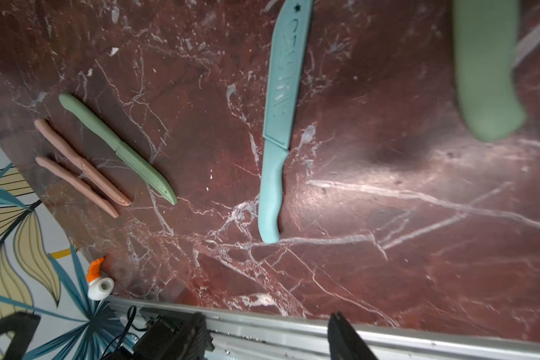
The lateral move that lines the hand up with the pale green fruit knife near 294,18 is 0.6 inches to the right.
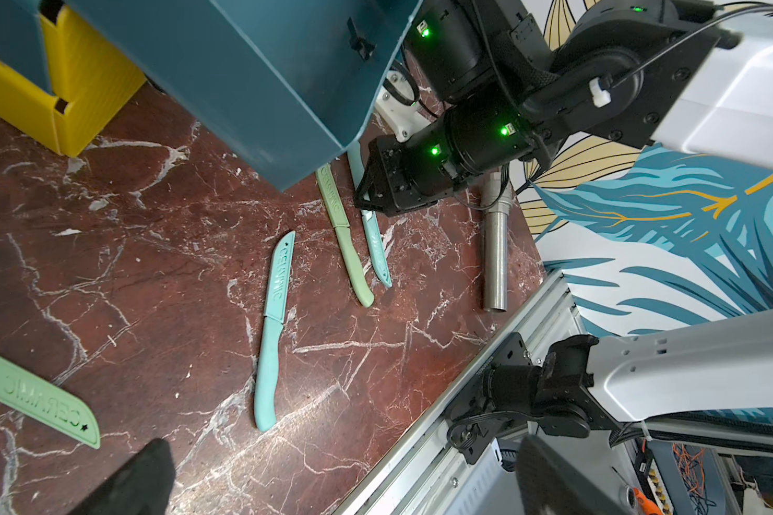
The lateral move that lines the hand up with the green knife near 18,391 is 7.9 inches to the left.
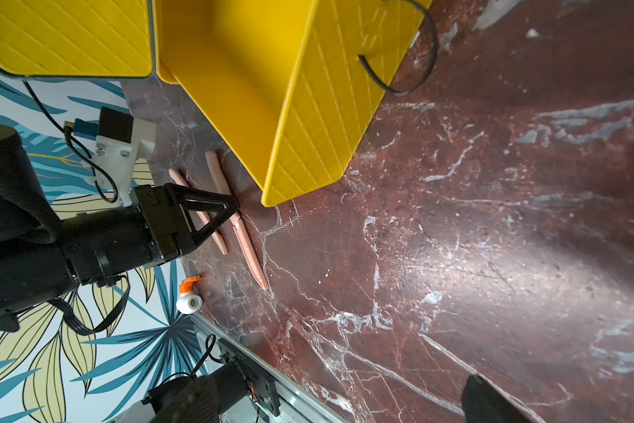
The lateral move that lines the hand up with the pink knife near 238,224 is 4.9 inches to the left.
